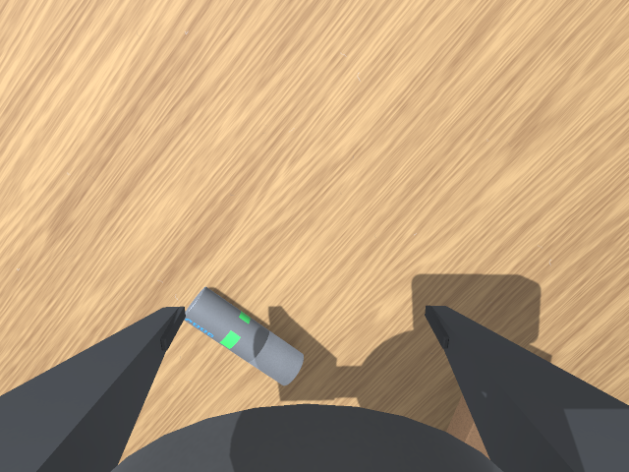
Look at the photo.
The range offset of pixel (587, 352) beyond pixel (14, 248) is 40 mm.
The estimated depth of the battery @ (244, 336) from the camera is 207 mm.
Of the pair pixel (380, 349) and pixel (221, 168), the one farther out is pixel (380, 349).
The depth at pixel (225, 321) is 204 mm.
The estimated depth of pixel (352, 196) from the camera is 208 mm.
